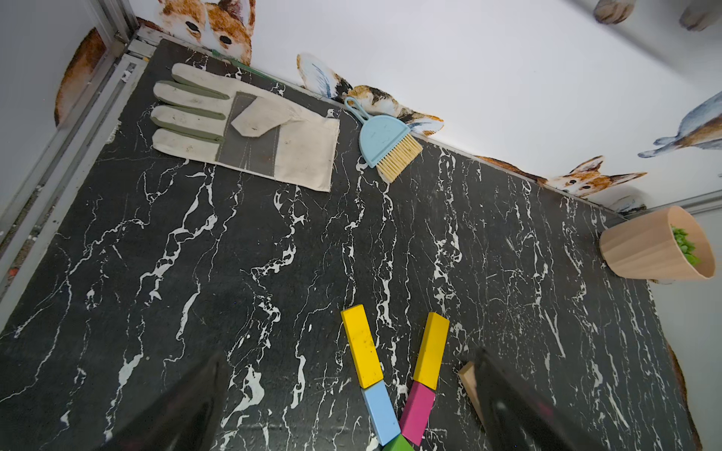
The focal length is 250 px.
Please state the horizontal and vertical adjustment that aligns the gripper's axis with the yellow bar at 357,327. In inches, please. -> Move the gripper 0.2 inches to the right and 7.0 inches down.
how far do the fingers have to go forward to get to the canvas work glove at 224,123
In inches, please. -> Close to 12.4 inches.
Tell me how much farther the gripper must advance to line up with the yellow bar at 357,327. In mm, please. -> 172 millimetres.
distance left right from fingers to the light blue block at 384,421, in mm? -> About 39 millimetres to the right.
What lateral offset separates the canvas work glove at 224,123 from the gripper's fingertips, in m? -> Best guess: 0.182 metres to the left.
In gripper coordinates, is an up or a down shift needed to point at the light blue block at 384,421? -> You'd move down.
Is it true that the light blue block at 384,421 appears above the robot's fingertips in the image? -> No.
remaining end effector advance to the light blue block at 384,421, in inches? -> That'd be 4.2 inches.
